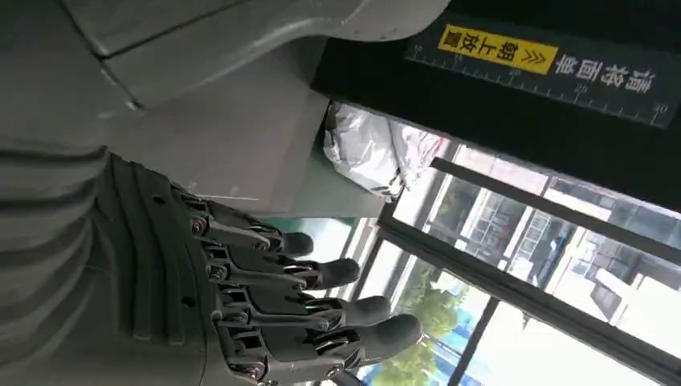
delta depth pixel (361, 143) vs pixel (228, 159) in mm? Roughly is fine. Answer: approx. 144 mm
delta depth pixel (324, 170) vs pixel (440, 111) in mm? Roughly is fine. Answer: approx. 182 mm
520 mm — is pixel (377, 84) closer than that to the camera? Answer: yes
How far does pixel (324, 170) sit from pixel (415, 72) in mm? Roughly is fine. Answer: approx. 209 mm
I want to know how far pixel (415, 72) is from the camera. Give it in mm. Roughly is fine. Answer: approx. 318 mm
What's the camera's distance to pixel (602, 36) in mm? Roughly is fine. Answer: approx. 254 mm
